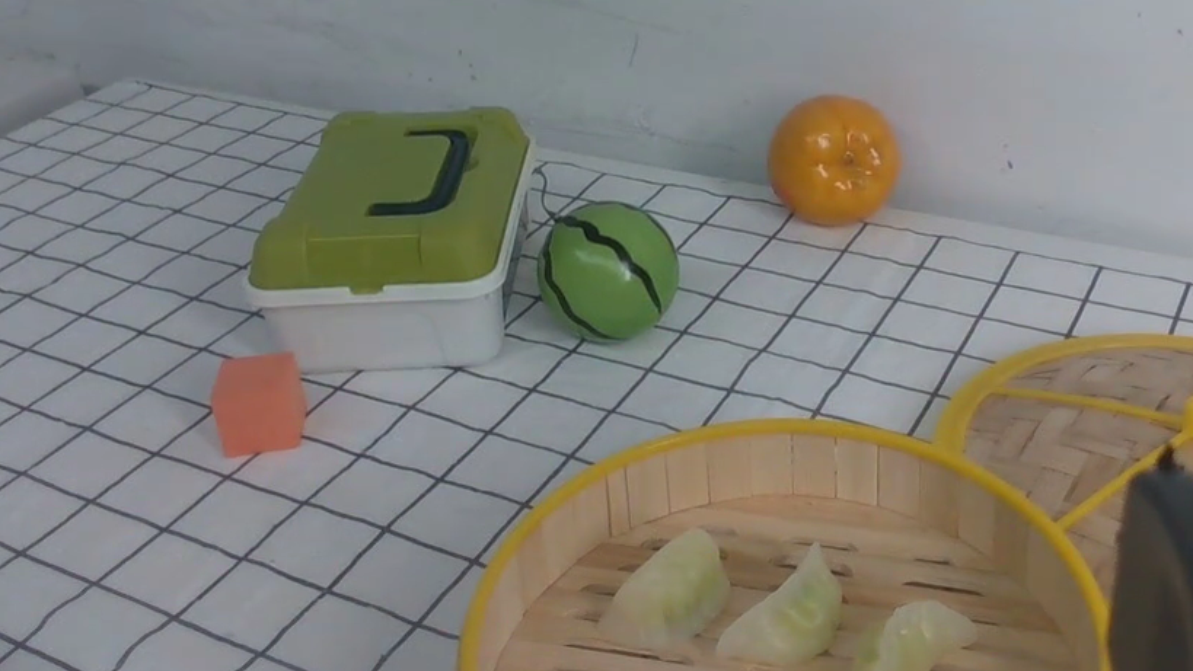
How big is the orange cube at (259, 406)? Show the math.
Actual size ≈ 5.0 cm
Opposite edges: (252, 356), (266, 451)
Apparent size = √((266 - 252)² + (451 - 356)²) = 96 px
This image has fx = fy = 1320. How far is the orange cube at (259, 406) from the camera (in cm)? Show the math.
Distance from the camera = focal length × actual size / apparent size = 1320 × 5.0 / 96 = 68.8 cm
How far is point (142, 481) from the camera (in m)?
0.686
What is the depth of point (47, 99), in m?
1.139
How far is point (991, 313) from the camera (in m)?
0.731
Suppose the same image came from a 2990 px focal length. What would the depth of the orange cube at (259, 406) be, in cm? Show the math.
Distance from the camera = focal length × actual size / apparent size = 2990 × 5.0 / 96 = 155.7 cm
